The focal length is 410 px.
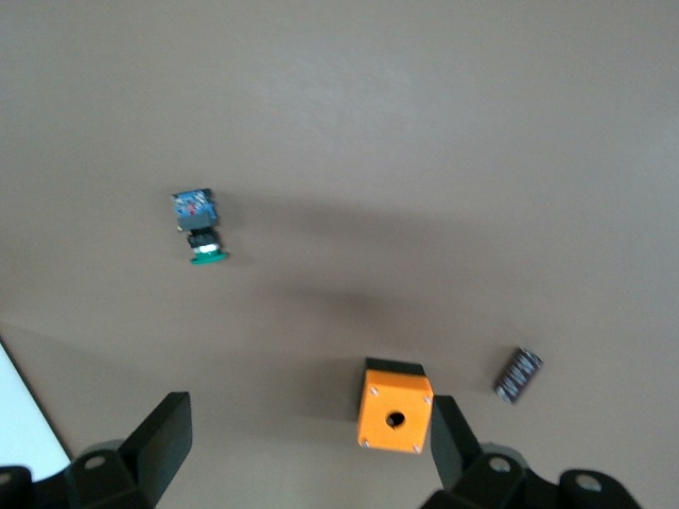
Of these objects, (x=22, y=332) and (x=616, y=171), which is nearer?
(x=616, y=171)

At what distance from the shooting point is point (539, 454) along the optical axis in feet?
1.750

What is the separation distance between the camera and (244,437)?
52.7 cm

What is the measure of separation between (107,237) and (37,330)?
153 millimetres

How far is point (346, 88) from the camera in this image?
0.421m

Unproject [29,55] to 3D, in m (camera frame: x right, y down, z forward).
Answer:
(-0.317, -0.204, 0.413)

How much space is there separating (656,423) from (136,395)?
66.2 cm

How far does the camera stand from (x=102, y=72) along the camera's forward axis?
41.7 centimetres

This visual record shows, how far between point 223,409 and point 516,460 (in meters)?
0.477

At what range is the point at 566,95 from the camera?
422 mm

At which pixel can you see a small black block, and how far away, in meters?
(518, 374), 0.479 meters

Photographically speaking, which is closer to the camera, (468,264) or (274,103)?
(274,103)

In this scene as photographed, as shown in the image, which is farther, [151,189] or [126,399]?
[126,399]

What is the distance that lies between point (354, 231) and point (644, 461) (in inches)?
19.37

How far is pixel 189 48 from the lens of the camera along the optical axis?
411mm

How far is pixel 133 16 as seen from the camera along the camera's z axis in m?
0.404

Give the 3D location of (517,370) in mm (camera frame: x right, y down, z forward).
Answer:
(206, 135, 481)

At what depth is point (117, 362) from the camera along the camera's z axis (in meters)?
0.500
